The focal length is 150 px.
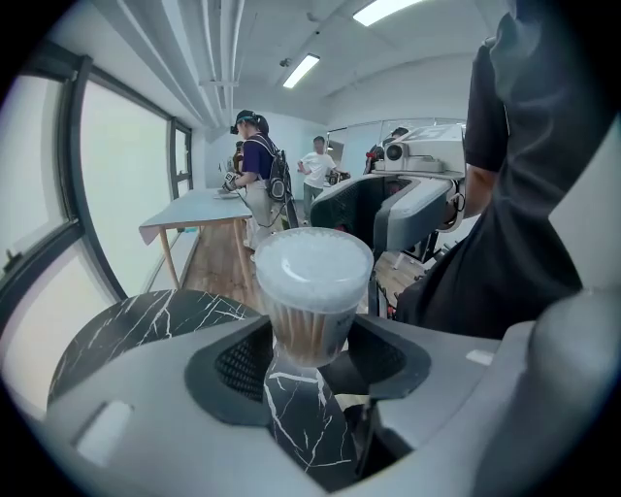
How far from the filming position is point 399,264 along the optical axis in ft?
6.28

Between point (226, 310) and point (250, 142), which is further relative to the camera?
point (250, 142)

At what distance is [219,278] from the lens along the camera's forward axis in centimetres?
139.0

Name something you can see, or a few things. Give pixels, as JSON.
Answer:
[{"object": "tub", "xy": [312, 291]}]

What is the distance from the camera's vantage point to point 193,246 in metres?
1.70

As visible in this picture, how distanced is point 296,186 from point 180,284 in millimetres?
3873

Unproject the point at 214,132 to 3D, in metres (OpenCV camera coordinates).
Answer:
(-2.267, -2.687, 2.629)

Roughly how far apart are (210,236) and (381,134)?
3808mm

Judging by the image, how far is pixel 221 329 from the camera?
0.197 feet

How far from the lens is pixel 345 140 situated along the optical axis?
10.975ft

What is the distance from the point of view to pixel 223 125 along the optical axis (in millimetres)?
2611

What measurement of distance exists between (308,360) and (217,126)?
4.38 metres

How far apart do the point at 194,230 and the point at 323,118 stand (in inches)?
177.38

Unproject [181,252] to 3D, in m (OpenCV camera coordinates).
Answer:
(-1.594, 0.108, 1.487)

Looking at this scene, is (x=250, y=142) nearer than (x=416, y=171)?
No

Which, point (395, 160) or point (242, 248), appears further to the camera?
point (242, 248)

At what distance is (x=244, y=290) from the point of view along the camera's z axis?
1.31m

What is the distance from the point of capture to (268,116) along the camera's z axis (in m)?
3.00
